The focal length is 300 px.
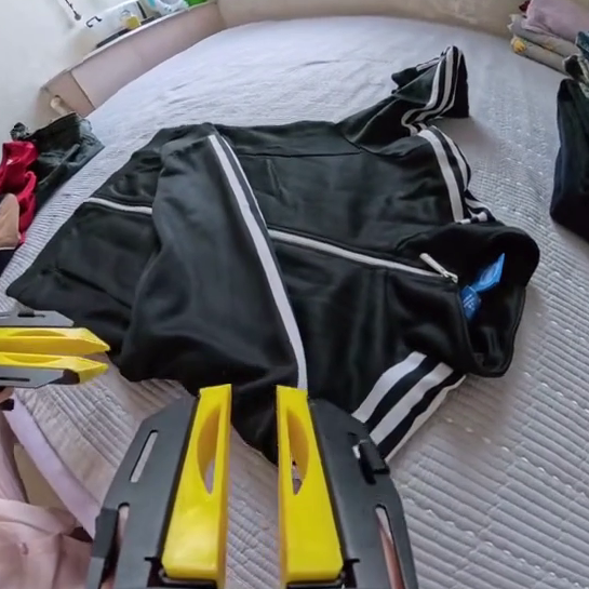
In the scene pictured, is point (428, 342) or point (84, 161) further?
point (84, 161)

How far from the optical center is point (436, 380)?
0.194 m

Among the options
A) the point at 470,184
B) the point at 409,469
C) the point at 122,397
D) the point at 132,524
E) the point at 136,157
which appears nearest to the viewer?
the point at 132,524

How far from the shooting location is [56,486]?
21.6cm

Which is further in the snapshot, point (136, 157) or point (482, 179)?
point (136, 157)

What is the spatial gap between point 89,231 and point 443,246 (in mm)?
470

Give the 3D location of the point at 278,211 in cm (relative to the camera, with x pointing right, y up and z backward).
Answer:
(-1.7, 9.5, -34.7)

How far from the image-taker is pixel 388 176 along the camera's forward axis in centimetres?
35.5

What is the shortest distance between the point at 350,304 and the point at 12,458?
63.3 cm

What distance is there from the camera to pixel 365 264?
279mm

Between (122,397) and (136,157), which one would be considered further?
(136,157)

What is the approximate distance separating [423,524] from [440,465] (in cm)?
4.3

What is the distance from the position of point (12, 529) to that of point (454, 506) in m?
0.535

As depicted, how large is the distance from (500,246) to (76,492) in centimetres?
46.7

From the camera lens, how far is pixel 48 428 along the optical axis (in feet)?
0.833

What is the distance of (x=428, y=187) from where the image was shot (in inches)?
12.49

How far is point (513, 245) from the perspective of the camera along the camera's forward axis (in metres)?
0.230

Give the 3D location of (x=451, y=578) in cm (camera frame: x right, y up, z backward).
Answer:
(11.8, -17.8, -12.9)

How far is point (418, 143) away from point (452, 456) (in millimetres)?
340

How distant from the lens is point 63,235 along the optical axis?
43.5 cm

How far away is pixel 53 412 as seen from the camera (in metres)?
0.263

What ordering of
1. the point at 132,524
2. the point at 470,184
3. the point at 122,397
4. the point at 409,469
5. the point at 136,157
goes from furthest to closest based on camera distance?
1. the point at 136,157
2. the point at 470,184
3. the point at 122,397
4. the point at 409,469
5. the point at 132,524

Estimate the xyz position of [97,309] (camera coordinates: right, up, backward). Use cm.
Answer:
(-22.8, -0.5, -31.1)
